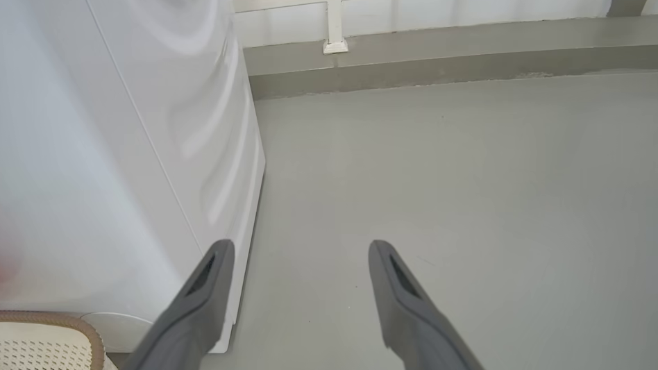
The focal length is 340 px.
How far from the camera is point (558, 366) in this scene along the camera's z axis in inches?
15.84

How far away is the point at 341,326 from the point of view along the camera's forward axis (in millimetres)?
452

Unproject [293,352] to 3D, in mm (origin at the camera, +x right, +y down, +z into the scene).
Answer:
(-47, 219, 424)

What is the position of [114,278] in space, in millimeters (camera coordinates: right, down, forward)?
(-205, 88, 296)

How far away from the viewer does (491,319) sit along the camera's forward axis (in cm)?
45.4

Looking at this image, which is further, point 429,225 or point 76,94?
point 429,225

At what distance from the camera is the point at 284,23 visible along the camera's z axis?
1108 mm

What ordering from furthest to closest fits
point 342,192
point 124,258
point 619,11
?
point 619,11, point 342,192, point 124,258

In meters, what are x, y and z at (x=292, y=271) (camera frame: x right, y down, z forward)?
(-0.059, 0.139, 0.530)

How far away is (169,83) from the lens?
31.2 centimetres

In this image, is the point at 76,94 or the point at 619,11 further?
the point at 619,11

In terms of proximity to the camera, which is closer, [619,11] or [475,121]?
[475,121]

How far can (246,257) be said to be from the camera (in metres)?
0.522

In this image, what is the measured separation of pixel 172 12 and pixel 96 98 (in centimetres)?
16.9

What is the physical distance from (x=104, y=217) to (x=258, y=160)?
17.46 inches

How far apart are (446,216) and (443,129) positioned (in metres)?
0.293

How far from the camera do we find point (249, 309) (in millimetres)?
477

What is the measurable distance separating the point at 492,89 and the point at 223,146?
77.3 centimetres

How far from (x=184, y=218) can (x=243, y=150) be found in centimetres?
26.8

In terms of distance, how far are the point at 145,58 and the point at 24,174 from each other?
127 mm

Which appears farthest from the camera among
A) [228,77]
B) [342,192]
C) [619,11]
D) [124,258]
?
[619,11]

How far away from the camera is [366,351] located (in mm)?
422

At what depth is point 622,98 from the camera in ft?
2.857
